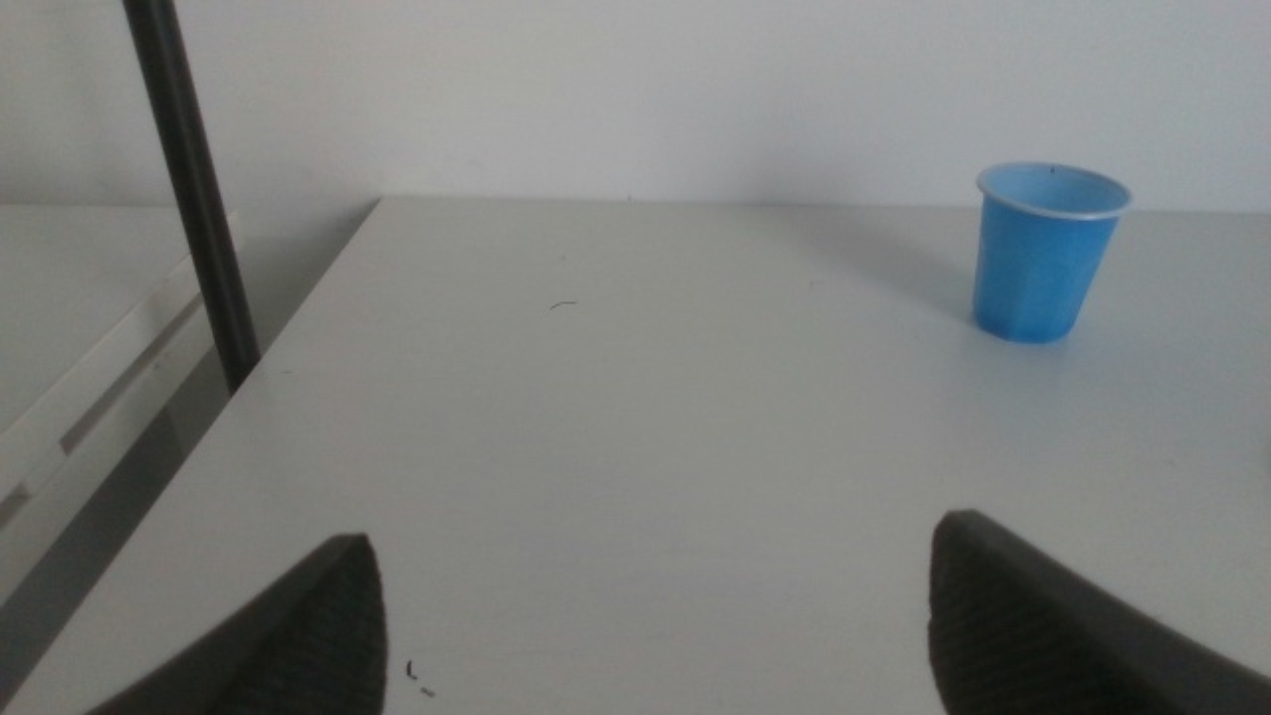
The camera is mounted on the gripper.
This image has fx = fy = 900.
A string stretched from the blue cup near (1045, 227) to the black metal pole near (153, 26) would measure 40 cm.
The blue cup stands 8 cm high.
